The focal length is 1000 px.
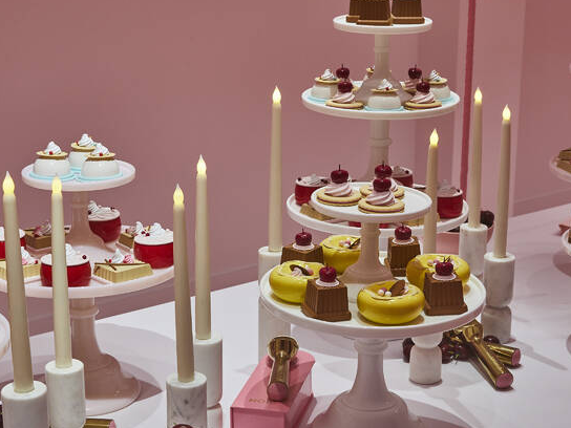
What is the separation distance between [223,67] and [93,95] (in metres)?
0.45

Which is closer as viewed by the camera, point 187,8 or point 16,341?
point 16,341

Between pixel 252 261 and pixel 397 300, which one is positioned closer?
pixel 397 300

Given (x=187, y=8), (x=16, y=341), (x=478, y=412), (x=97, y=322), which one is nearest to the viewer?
(x=16, y=341)

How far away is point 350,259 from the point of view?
1.86 meters

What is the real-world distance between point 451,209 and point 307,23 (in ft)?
4.14

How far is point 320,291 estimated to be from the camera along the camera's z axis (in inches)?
63.0

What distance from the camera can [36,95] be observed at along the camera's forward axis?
9.21ft

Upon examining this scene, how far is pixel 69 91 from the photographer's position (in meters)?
2.86

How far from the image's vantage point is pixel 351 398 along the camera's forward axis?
5.82ft

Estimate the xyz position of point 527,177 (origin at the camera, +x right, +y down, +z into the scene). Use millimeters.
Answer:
(1034, -155, 4261)

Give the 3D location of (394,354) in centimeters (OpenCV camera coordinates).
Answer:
(24, 31, 218)

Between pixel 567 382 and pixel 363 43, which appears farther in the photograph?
pixel 363 43

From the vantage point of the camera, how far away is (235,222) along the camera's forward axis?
339 centimetres

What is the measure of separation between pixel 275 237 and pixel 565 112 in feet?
8.35

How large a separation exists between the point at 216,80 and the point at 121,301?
2.50 ft

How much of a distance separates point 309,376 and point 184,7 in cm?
151

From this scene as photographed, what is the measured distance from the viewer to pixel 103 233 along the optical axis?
2.13 metres

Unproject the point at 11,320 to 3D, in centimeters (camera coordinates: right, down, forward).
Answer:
(-39, 15, 143)

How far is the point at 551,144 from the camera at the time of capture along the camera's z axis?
427 centimetres

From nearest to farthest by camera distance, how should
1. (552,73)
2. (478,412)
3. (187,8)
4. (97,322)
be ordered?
(478,412)
(97,322)
(187,8)
(552,73)

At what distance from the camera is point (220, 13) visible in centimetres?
311

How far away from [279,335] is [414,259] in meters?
0.36
